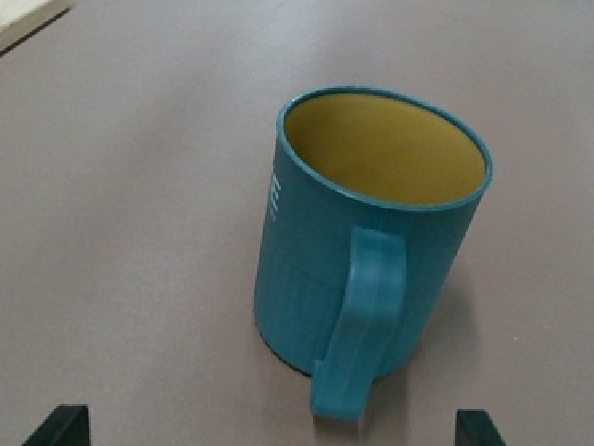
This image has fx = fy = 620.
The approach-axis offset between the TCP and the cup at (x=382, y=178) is 11.2 centimetres.
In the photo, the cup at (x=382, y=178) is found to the right of the gripper.
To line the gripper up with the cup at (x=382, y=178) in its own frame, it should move 4.0 centimetres right and 5.6 centimetres up.
